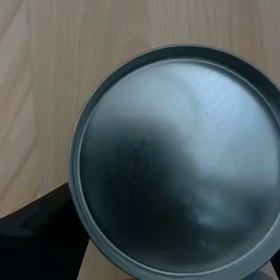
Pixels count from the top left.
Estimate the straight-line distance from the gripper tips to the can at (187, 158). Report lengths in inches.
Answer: 1.3
